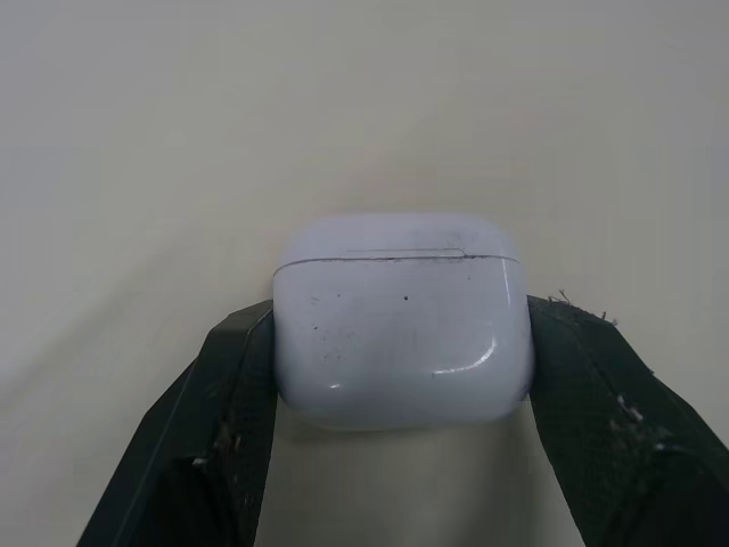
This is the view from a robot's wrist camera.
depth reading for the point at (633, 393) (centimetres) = 6.3
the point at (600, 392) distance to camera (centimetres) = 6.6
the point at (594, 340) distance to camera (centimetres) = 7.3
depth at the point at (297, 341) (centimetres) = 8.2
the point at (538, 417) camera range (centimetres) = 8.4
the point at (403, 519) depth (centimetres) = 8.9
